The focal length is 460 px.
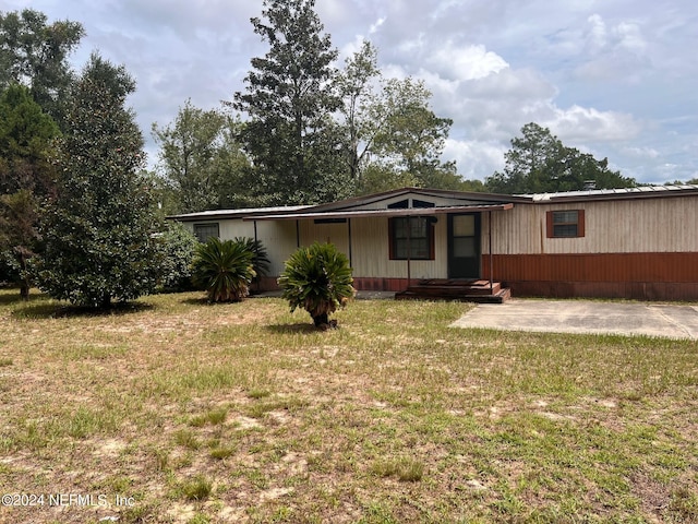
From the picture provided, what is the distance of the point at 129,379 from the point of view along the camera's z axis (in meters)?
5.29

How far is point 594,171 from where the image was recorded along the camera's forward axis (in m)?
43.5

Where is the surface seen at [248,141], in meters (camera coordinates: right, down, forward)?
(-5.40, -6.45, 24.77)

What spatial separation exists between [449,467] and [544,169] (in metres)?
53.4

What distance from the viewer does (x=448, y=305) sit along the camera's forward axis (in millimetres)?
9906

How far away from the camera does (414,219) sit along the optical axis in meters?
12.2

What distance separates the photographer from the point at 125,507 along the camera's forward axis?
275cm

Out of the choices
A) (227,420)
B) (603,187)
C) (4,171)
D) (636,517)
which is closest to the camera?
(636,517)

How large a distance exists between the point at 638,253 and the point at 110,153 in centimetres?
1188

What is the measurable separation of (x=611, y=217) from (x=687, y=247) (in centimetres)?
158

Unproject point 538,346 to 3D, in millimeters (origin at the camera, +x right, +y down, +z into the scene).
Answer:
(2569, 1147, 6277)

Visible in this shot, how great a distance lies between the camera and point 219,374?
17.3ft

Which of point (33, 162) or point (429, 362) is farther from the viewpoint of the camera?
point (33, 162)

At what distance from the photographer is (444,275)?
12.0 meters

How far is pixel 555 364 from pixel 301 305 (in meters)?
3.87

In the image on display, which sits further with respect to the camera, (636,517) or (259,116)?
(259,116)

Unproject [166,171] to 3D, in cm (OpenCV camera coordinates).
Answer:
(-1238, -610, 3133)

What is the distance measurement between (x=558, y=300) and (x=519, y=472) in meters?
8.32

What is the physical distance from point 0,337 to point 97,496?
249 inches

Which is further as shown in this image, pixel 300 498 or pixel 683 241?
pixel 683 241

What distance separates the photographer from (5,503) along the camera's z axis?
281 cm

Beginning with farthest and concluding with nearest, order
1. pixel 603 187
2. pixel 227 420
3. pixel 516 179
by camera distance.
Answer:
pixel 516 179
pixel 603 187
pixel 227 420

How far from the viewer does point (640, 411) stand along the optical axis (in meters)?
3.99
